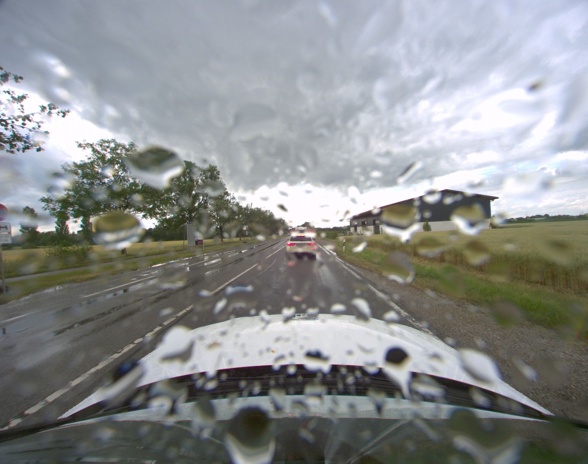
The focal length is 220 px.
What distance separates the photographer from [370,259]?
10.2 m

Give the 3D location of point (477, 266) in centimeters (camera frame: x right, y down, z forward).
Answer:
(751, 148, 919)

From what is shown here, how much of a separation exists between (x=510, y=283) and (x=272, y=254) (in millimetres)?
12108

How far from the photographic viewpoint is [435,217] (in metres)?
53.1

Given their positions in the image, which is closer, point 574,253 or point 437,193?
point 574,253

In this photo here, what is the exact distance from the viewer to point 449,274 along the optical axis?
22.3ft

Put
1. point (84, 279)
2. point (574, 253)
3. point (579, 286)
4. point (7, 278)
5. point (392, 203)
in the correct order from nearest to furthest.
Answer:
point (579, 286) < point (574, 253) < point (84, 279) < point (7, 278) < point (392, 203)

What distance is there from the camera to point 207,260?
45.1ft

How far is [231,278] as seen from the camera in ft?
24.5

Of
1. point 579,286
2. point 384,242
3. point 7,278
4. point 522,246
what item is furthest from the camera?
point 384,242

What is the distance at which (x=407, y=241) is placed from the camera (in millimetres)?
15173

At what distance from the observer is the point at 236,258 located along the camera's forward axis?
554 inches

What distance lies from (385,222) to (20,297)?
66.0 m

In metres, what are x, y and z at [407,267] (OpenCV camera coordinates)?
(3.85, 1.29, 7.74)

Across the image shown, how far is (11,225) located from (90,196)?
13151 mm

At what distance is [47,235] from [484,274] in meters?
15.7

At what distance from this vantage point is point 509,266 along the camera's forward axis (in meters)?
7.58

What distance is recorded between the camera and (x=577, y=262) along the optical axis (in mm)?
5709

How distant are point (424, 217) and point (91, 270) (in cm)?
5905

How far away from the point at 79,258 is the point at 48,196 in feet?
17.5

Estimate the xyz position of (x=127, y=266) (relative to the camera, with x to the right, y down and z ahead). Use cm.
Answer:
(-1085, 224, 1402)

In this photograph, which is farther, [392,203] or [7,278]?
[392,203]
